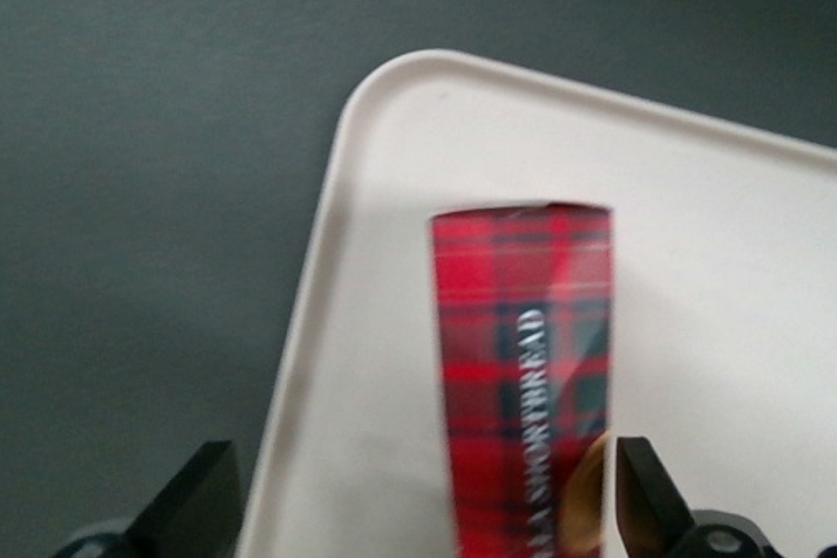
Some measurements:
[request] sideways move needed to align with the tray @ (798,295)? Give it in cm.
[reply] 13.9 cm right
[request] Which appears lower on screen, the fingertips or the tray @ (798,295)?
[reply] the fingertips
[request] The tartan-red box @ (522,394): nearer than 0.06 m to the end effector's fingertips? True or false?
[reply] true
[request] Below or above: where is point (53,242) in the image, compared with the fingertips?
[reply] above
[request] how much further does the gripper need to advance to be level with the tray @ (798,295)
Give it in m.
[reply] ~0.087 m
